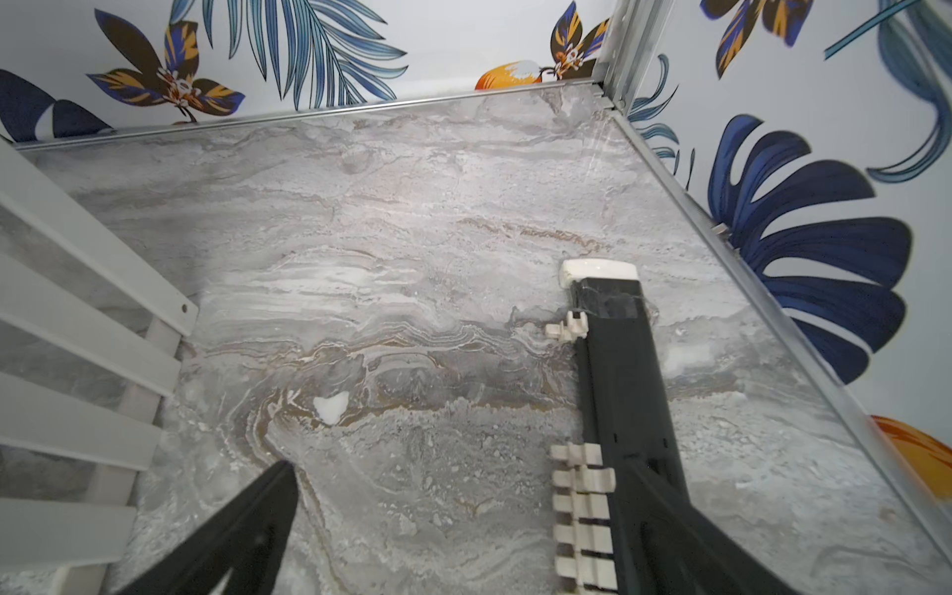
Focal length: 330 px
Q: How far forward until the jaws are level with the black bar @ (613, 360)? Answer in cm.
A: 9.8 cm
Q: My fingers vs the black bar @ (613, 360): how far apart, left to right? Answer in cm.
A: right: 8.9 cm
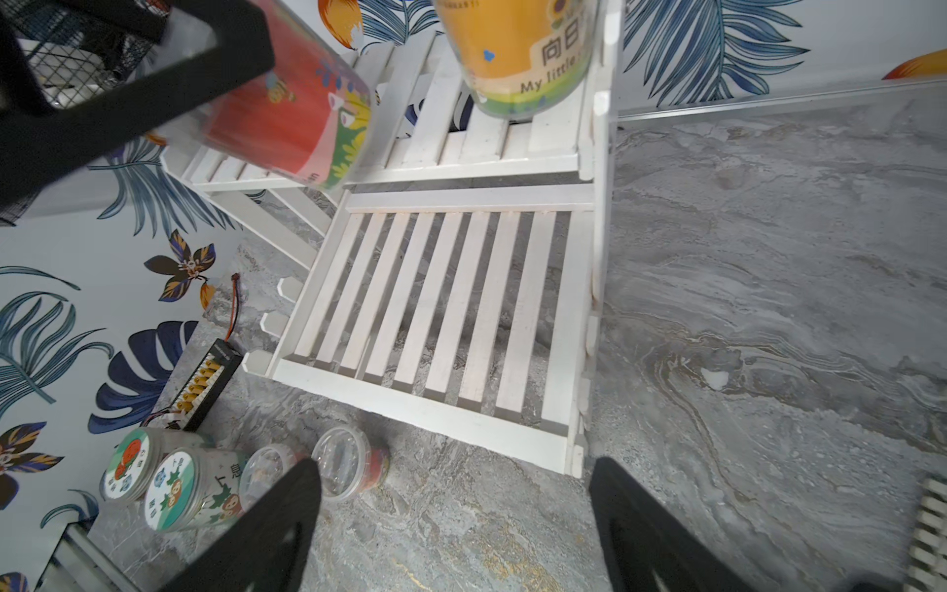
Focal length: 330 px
Q: How far forward until the jaws are level with the seed container @ (286, 118)? Answer in cm.
A: 7.4 cm
Q: My fingers vs the seed container @ (286, 118): how far apart, left to right? Answer in cm.
A: left: 6.5 cm
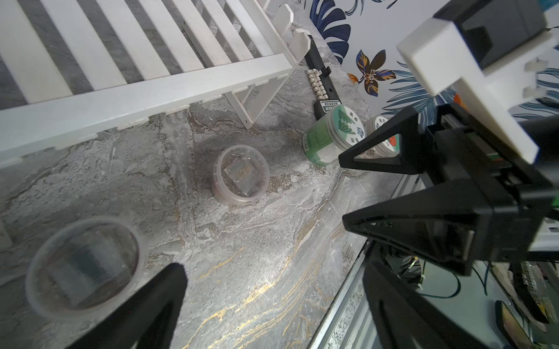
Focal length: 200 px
Q: How far forward until the jaws are level with the green-labelled jar @ (329, 135)? Answer in cm.
A: 25.4 cm
Q: My fingers vs the green-labelled jar @ (329, 135): how far apart, left to right? Answer in cm.
A: right: 9.2 cm
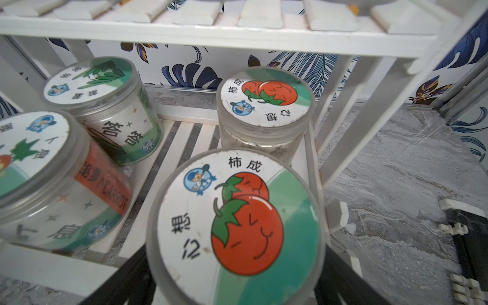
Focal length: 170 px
Q: How far forward until the jaws are level with the green-leaf jar @ (103, 106)? Answer in cm.
A: 8.7 cm
Q: My fingers vs the tomato-lidded jar @ (263, 106): how far apart, left to right? Answer in cm.
A: right: 2.0 cm
